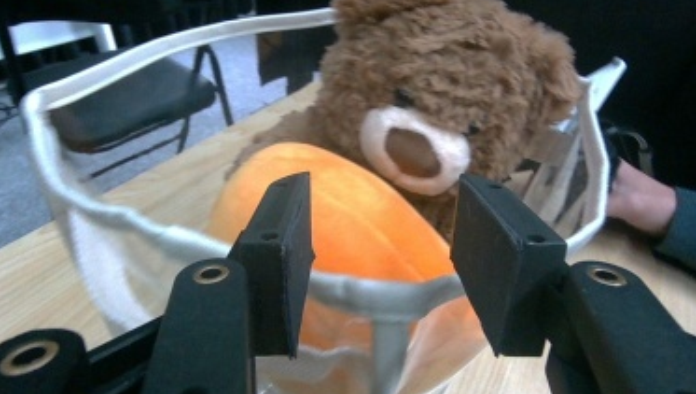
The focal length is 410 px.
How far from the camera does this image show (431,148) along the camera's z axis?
21.5cm

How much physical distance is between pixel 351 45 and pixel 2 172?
1.601 meters

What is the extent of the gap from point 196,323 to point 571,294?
0.193ft

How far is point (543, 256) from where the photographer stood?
0.239 feet

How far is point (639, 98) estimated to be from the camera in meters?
1.120

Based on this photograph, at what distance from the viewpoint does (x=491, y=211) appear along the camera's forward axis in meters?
0.086

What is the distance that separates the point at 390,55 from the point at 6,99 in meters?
2.072

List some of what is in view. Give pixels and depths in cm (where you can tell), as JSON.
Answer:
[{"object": "orange plush toy", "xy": [362, 225]}, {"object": "brown teddy bear", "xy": [437, 92], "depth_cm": 21.0}]

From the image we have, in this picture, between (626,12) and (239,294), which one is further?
(626,12)

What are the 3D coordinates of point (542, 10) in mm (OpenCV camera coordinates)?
(554, -533, 1148)

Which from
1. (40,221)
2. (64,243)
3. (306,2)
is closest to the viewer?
(64,243)

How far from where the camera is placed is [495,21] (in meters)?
0.217

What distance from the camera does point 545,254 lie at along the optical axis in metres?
0.073

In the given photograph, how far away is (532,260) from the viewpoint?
7.3 cm

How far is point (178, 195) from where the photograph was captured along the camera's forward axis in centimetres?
44.1

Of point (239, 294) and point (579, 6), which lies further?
point (579, 6)

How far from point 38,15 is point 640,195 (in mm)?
873

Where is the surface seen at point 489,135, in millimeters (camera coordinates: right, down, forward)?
(78, -34, 222)
